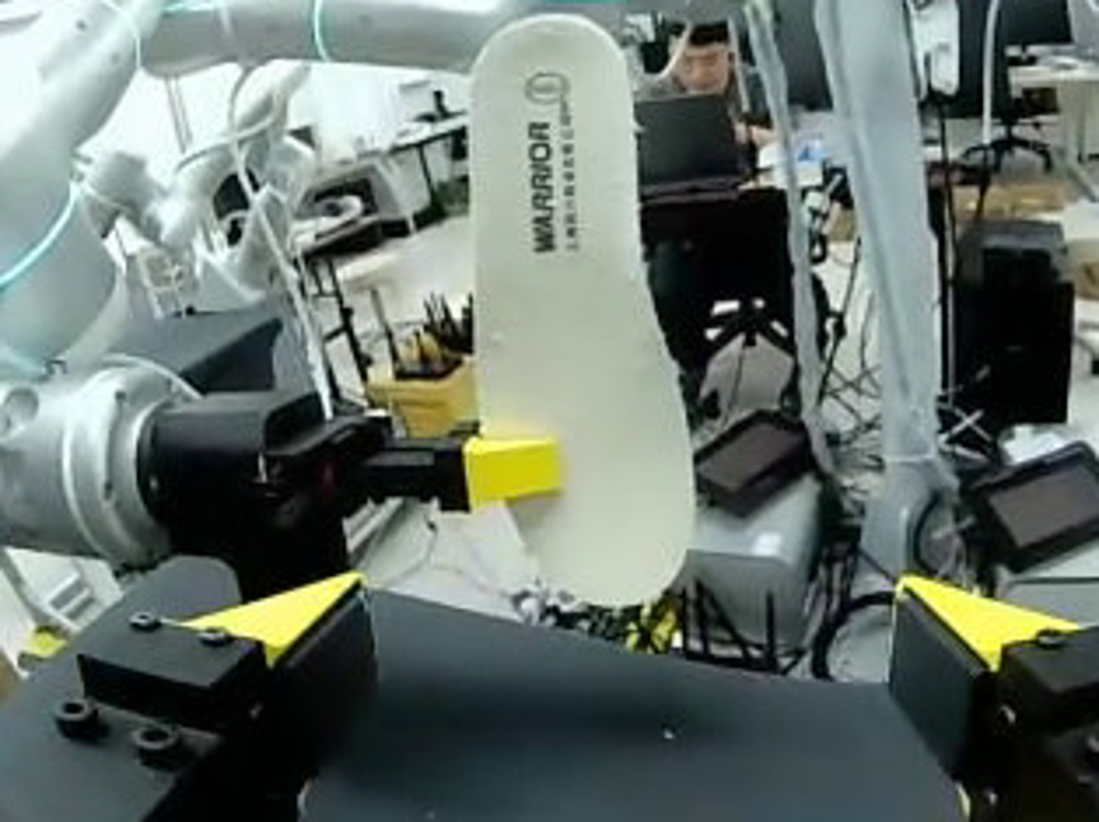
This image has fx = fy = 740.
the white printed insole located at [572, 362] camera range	29.5 centimetres
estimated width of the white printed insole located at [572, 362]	6.9 centimetres
